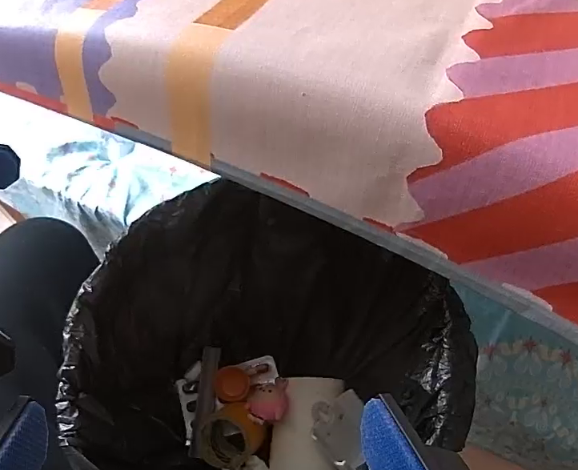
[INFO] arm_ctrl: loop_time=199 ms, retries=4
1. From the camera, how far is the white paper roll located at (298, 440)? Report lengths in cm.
Looks like 35.7 cm.
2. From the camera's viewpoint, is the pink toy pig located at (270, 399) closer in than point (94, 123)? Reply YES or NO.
NO
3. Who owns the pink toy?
I can't tell from the photo who owns it.
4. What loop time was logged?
The logged loop time was 199 ms.
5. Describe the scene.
A round bin with a black plastic liner holds a few small items near the bottom of the view. Brightly striped fabric hangs over it from above, with pale blue patterned fabric behind. Blue gripper tips show at the lower edge.
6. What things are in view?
Striped fabric, black-lined bin, pink toy, orange ring, white cylinder, dark stick, clear plastic, blue gripper tips.
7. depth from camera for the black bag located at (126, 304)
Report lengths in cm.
31.7 cm.
